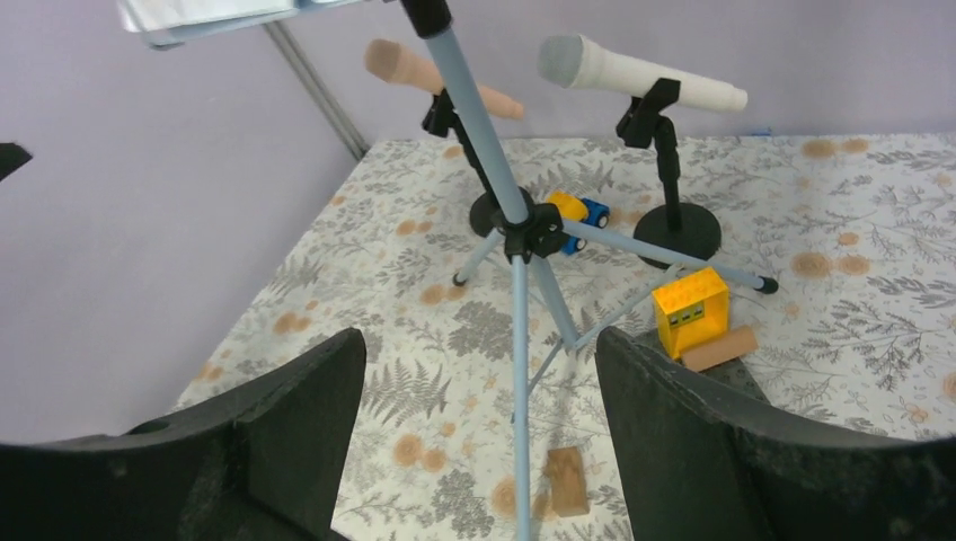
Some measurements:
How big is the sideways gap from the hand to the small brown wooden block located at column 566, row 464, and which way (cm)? 8.6 right
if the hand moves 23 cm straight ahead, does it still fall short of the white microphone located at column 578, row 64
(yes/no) Yes
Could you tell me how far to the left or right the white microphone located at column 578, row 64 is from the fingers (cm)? 8.6 right
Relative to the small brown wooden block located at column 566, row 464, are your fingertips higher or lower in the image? Higher
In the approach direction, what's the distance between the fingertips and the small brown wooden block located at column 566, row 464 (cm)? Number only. 8.7
